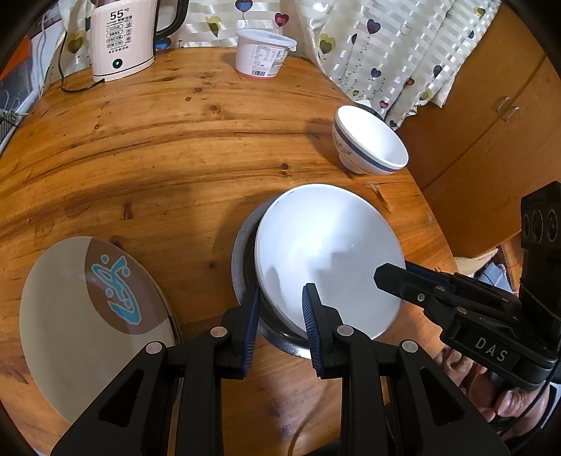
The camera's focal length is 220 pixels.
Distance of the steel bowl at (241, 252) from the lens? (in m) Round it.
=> 0.14m
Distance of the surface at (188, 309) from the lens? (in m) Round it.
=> 0.15m
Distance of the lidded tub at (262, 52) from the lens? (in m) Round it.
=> 0.28m
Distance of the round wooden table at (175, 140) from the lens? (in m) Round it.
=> 0.21m
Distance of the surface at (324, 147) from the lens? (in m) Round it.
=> 0.28m
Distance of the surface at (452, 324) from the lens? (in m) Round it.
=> 0.07m
